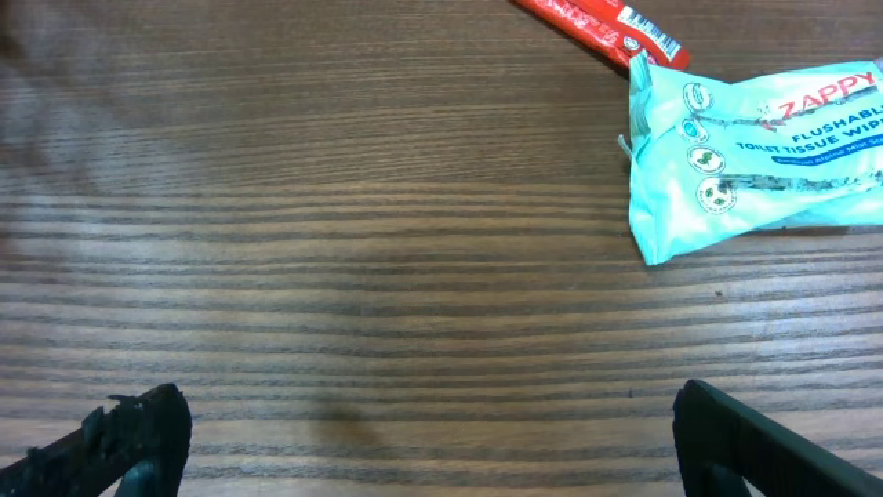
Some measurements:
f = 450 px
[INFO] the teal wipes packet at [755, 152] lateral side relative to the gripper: Right
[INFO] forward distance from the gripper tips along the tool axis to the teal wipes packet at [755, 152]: 0.10 m
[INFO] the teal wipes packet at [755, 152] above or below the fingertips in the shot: Above
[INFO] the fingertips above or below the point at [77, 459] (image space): Above
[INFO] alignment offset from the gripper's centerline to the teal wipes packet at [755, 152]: 0.12 m to the right, 0.03 m up
